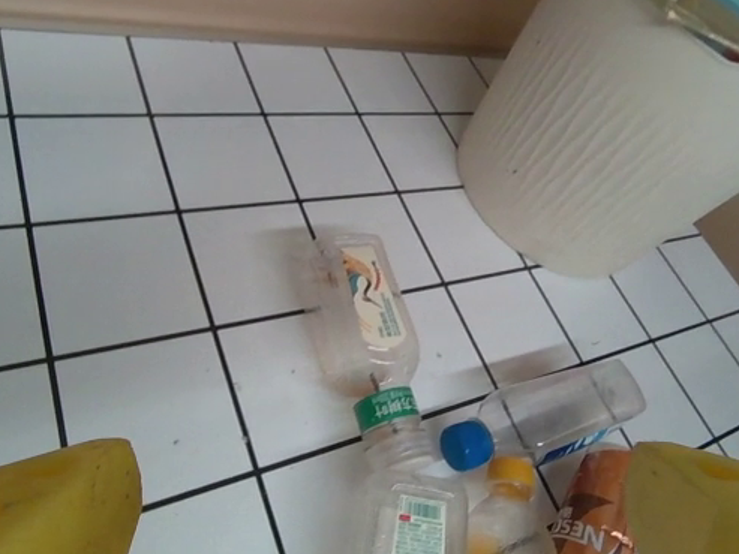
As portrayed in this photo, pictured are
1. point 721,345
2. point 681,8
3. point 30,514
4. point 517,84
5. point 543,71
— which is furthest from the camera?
point 721,345

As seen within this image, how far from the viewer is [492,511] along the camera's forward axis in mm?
374

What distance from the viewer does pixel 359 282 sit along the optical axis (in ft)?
1.30

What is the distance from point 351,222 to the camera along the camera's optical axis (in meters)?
0.50

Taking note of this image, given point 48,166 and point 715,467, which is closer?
point 715,467

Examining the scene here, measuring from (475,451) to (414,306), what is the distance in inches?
5.31

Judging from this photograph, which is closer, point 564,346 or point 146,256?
point 146,256

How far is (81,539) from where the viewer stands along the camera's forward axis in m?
0.08

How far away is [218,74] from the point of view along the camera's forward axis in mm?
539

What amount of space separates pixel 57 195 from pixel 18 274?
0.07 meters

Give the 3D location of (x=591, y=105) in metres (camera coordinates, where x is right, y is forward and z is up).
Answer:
(0.168, 0.440, 0.130)

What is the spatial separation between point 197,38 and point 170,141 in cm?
14.3

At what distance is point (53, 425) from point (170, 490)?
7.5 cm

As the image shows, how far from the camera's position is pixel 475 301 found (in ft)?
1.67

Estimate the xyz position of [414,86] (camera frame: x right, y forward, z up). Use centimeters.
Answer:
(5.0, 64.5, 21.1)

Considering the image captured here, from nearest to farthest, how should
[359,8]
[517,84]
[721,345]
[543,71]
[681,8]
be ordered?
1. [681,8]
2. [543,71]
3. [517,84]
4. [721,345]
5. [359,8]

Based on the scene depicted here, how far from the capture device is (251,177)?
1.603 feet

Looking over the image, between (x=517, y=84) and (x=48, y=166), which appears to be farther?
(x=517, y=84)

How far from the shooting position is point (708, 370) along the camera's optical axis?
1.890 feet

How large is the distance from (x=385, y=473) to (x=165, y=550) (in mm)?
126

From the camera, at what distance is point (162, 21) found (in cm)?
55.5

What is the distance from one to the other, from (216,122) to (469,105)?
0.30 m

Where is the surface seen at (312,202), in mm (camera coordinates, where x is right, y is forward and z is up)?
(-48, 500, 63)
